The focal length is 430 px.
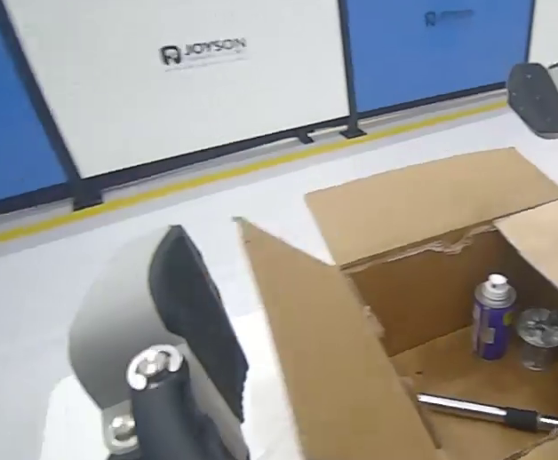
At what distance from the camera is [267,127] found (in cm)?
249.3

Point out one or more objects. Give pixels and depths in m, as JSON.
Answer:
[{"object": "short metal tin", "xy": [540, 339], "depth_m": 0.402}, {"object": "purple spray can", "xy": [492, 317], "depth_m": 0.413}]

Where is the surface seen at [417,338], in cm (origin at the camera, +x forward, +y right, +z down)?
(48.5, 16.1, 13.1)

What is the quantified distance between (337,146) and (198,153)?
764mm

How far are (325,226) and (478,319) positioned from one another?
0.647 feet

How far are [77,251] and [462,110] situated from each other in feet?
7.749

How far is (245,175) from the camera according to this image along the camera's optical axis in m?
2.395

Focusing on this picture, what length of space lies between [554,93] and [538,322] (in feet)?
0.892

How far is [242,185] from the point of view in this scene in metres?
2.318

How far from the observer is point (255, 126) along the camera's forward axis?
247.5 cm

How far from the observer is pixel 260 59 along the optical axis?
2.311 m

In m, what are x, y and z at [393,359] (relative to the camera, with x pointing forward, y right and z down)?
(0.491, 0.132, 0.155)

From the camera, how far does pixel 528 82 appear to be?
26.5 cm

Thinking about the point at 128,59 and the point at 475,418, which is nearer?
the point at 475,418

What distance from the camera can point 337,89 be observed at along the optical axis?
2490 mm

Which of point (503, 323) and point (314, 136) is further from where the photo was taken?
point (314, 136)

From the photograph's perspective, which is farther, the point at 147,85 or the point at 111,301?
the point at 147,85

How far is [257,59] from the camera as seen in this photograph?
2.307m
